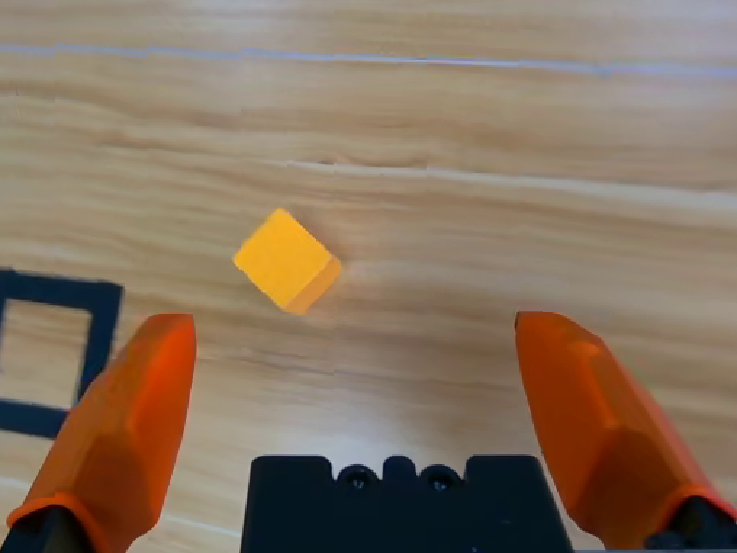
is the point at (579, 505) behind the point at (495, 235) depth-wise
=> No.
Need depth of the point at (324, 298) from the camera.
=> It's roughly 326mm from the lens.
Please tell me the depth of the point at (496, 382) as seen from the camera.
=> I'd estimate 306mm.
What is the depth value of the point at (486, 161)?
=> The point at (486, 161) sits about 327mm away.
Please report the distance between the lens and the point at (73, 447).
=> It's about 91mm away.
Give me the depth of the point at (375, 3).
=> Somewhere near 352mm.
